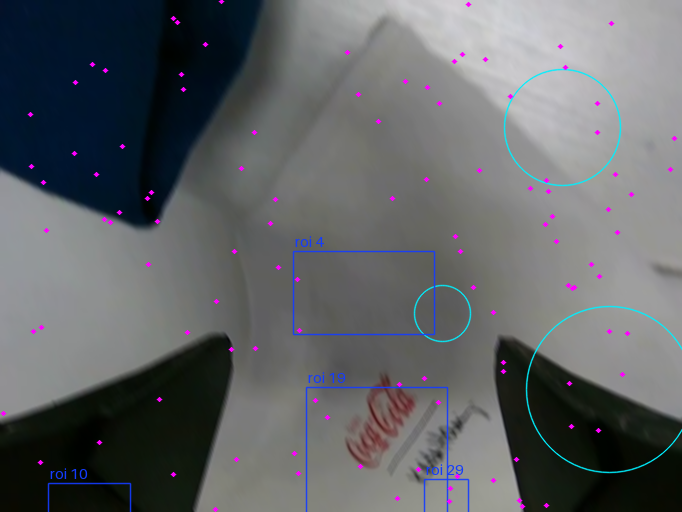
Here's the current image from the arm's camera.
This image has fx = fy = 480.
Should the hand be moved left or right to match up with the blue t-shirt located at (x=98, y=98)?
left
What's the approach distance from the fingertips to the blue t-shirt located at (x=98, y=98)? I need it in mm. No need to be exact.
21 millimeters
